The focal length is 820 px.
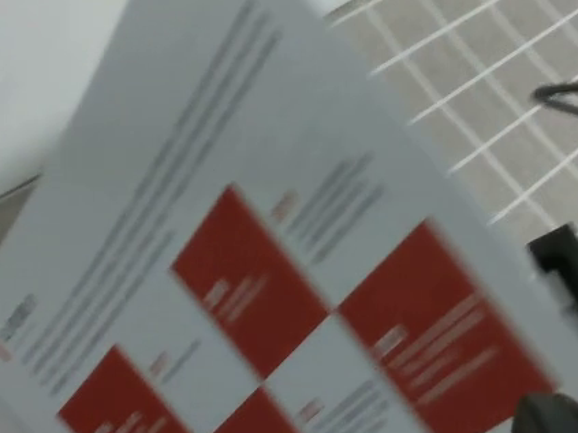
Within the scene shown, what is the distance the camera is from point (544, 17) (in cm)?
63.0

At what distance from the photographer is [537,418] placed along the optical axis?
0.10 meters

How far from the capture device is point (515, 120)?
565mm

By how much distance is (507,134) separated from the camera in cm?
55.5

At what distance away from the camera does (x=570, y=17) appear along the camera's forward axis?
25.23 inches

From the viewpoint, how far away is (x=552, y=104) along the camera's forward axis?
0.58 metres

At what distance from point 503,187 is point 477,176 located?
0.02 meters

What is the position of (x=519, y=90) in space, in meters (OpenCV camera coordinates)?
(0.158, -0.086, 0.581)

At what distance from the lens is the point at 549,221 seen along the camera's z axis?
525mm

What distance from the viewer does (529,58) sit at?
1.975ft

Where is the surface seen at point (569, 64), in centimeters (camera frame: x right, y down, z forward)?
(20.1, -10.9, 61.2)

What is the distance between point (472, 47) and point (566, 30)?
0.09 m

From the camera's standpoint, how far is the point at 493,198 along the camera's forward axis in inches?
20.56

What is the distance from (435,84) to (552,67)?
0.337ft

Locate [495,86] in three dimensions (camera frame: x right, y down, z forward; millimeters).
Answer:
(140, -88, 575)
